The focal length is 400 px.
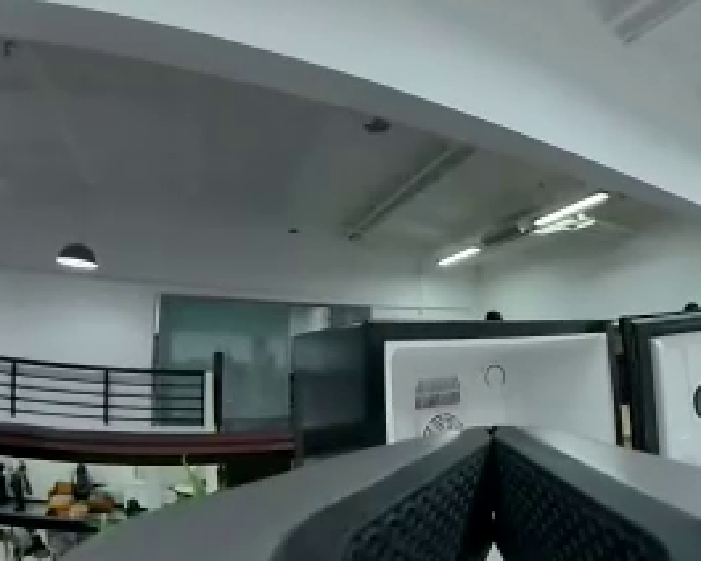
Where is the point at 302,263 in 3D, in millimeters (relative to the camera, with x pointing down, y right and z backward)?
(-225, -639, -5566)

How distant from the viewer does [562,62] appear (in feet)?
6.000

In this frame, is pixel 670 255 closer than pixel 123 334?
Yes

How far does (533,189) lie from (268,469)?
4317 millimetres

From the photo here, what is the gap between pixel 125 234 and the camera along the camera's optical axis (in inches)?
187.57

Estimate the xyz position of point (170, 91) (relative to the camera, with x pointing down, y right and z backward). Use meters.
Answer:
(-1.318, -1.380, -2.820)

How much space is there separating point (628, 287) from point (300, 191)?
14.083 feet

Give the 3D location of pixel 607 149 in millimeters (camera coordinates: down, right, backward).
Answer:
(-742, 1407, -1848)

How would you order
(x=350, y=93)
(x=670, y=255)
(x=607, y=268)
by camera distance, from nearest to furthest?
(x=350, y=93) → (x=670, y=255) → (x=607, y=268)

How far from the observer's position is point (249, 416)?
558.7 centimetres

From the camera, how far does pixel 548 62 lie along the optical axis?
1787 millimetres

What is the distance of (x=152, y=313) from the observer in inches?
210.32

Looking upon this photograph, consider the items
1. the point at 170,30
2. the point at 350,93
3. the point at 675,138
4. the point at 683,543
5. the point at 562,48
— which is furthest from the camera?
the point at 675,138

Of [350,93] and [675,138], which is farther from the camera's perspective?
[675,138]

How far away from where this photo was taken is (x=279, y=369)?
5.735 metres

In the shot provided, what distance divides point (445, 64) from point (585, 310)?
4.712 metres

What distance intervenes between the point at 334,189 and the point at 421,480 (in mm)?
4335

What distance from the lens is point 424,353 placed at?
0.440m

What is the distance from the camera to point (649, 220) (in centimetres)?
410.9

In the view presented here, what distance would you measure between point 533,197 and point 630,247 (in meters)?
1.579

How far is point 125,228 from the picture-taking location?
4.758 metres

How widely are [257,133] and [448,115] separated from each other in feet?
7.296

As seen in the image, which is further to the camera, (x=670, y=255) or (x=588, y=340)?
(x=670, y=255)
